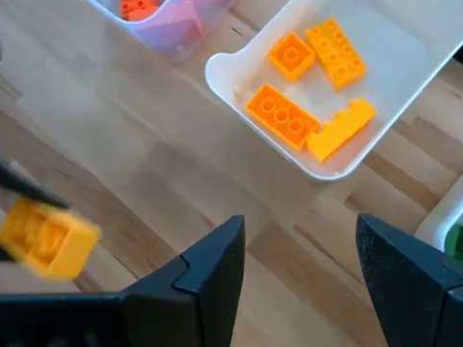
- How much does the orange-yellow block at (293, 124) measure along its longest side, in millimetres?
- about 64 mm
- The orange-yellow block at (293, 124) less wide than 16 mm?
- no
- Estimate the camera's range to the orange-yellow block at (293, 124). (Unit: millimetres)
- about 290 mm
